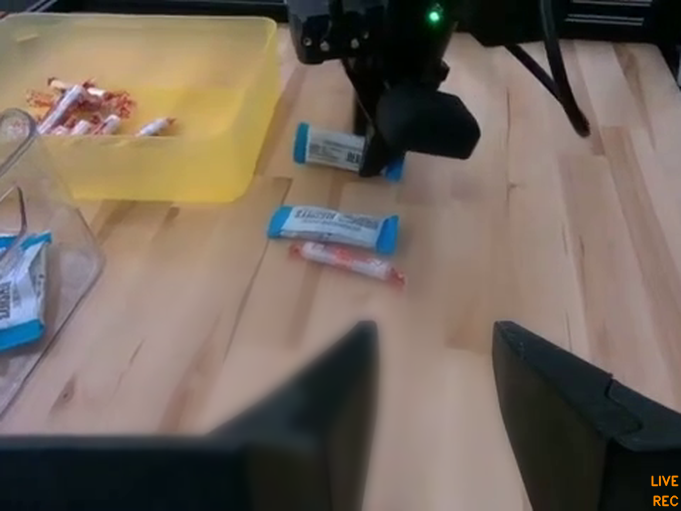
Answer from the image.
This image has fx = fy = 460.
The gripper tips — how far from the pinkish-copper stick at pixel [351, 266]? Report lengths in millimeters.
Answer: 211 millimeters.
